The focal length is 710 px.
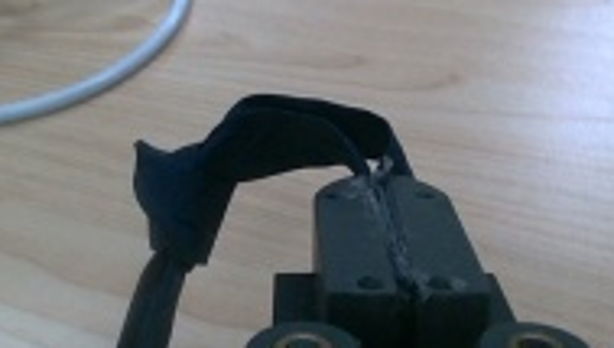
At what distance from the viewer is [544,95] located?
231 millimetres

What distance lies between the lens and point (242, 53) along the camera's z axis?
25.4 centimetres

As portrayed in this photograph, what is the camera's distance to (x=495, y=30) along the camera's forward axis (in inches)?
10.11

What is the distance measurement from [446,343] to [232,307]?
0.352ft

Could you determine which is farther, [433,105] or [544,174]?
[433,105]

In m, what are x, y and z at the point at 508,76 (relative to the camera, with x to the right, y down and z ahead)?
(0.068, -0.033, 0.239)

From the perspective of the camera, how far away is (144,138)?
0.741 feet

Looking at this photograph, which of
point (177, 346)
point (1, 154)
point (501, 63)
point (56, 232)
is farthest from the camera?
point (501, 63)

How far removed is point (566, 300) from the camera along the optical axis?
17.6 cm

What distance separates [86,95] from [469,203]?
131 millimetres

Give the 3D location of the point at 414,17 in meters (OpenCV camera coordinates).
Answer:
(0.040, -0.058, 0.266)

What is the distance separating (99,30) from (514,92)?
0.153 meters

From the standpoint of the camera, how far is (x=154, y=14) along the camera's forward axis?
0.898ft

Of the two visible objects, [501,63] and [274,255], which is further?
[501,63]

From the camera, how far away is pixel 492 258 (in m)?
0.186

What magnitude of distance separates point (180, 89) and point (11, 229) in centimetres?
7.3

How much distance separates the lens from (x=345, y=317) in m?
0.081

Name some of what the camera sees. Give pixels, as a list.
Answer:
- strap (232, 147)
